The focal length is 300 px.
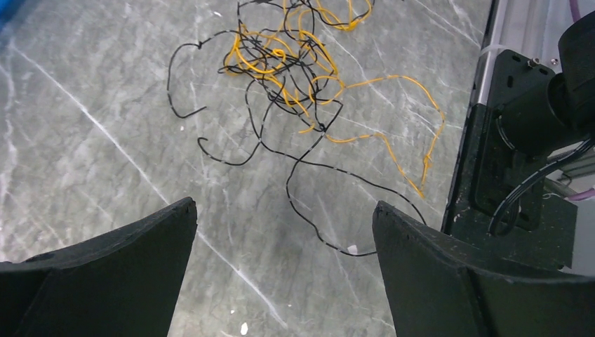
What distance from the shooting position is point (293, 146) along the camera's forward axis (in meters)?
0.28

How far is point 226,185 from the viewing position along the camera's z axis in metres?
0.26

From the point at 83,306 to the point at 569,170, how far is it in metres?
0.42

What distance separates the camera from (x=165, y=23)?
29.1 cm

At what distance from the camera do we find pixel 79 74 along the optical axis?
26.3 cm

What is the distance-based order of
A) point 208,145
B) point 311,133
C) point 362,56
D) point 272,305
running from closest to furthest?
point 272,305 < point 208,145 < point 311,133 < point 362,56

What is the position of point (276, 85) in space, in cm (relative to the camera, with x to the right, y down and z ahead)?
(-2.0, -8.2, 29.2)

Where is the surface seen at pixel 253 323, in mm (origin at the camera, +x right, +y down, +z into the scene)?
(-33, 117, 230)

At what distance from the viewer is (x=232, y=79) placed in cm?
28.6

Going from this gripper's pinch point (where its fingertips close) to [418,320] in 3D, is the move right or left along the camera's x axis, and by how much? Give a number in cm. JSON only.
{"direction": "right", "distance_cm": 4.3}

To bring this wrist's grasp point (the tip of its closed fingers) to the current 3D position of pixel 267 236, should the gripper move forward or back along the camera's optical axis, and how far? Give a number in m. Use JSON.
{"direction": "forward", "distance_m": 0.101}

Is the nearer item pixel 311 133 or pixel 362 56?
pixel 311 133

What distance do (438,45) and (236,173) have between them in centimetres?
27.1

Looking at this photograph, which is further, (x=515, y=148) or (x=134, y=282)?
(x=515, y=148)

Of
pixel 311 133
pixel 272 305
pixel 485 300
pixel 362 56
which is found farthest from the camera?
pixel 362 56

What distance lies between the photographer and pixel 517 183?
0.29 meters

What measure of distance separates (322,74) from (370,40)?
0.07 meters

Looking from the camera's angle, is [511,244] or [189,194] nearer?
[189,194]

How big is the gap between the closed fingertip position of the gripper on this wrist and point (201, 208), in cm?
12.3

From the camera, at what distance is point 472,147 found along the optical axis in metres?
0.31

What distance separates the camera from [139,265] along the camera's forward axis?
0.09 m

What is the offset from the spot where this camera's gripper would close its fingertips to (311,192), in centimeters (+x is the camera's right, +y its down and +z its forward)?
(1.9, 0.2, 11.8)

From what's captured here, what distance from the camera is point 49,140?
0.24m

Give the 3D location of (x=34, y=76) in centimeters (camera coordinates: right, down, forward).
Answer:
(-22.4, -8.0, 25.6)

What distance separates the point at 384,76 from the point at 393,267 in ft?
0.82

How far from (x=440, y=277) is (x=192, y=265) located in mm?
201

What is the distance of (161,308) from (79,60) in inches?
10.21
